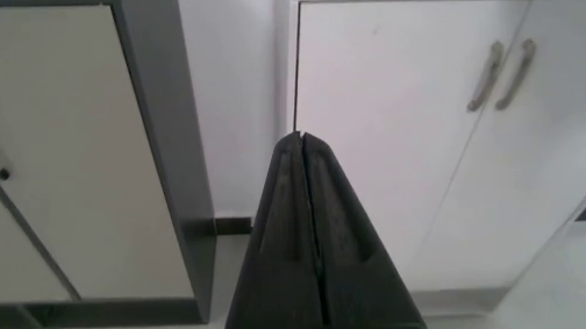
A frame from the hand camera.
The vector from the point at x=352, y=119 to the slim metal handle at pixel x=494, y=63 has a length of 165 mm.
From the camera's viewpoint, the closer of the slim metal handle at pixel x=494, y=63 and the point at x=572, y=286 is the slim metal handle at pixel x=494, y=63.
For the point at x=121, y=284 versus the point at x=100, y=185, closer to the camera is the point at x=100, y=185.
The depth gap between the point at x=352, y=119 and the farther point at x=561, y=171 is 95 mm.
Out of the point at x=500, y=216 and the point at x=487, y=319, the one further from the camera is the point at x=487, y=319.
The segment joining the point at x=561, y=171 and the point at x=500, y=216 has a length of 111 mm.
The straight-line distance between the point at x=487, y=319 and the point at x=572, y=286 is 253 mm.
